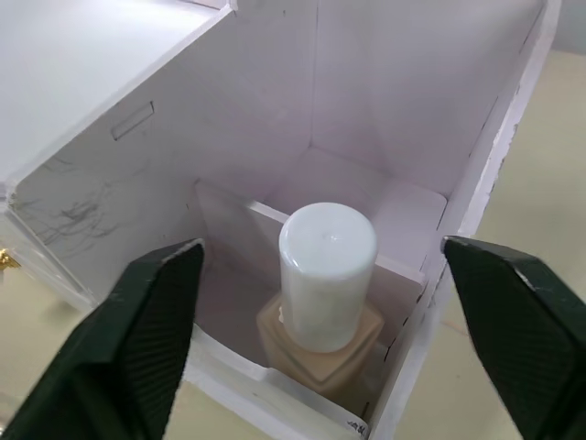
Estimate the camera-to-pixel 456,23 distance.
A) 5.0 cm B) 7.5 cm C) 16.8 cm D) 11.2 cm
C
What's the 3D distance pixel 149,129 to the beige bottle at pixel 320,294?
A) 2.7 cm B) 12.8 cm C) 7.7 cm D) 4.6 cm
C
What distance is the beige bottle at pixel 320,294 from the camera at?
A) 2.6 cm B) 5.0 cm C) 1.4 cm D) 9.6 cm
D
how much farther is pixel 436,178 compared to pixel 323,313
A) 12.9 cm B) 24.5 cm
A
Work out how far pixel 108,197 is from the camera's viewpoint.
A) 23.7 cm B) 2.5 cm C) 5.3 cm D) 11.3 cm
D
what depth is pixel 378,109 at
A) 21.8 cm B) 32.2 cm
A
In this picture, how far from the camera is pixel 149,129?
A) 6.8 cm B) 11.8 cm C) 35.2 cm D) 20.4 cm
B
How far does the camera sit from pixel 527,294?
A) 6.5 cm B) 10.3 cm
A
